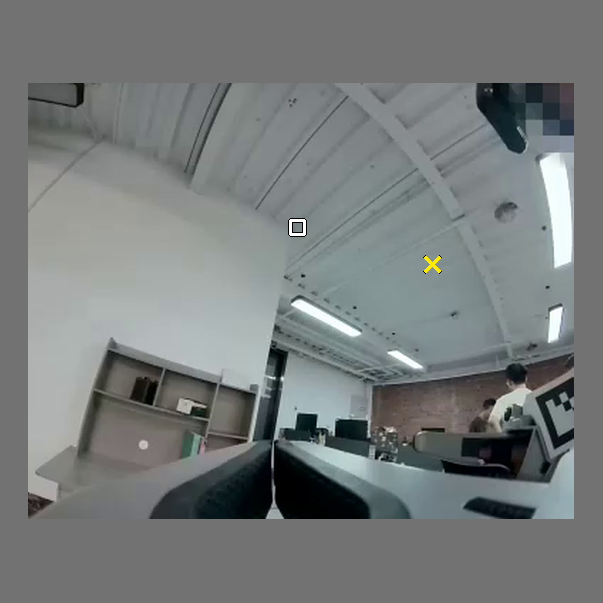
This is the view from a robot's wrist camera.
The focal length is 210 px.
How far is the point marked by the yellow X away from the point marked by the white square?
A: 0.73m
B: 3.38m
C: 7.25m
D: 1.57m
D
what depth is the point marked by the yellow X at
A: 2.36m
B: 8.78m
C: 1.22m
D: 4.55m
A
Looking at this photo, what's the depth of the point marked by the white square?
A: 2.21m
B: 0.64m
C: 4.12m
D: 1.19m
A
